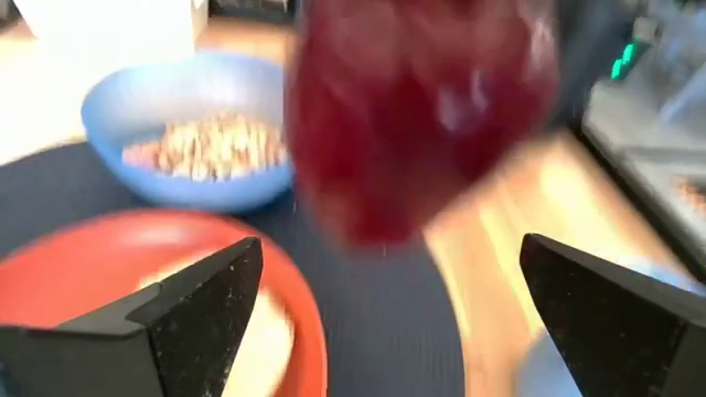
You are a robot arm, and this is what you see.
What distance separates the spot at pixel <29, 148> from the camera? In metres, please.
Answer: Maybe 0.305 m.
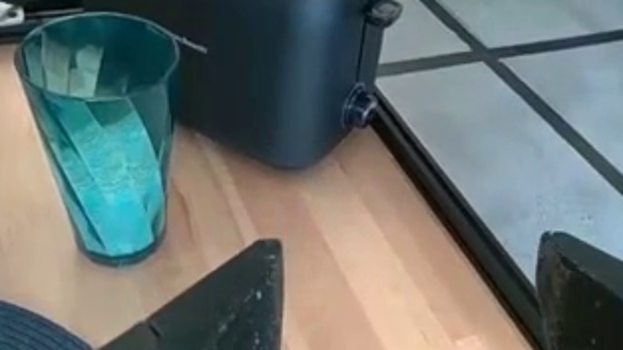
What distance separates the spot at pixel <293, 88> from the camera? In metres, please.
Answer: Maybe 0.477 m.
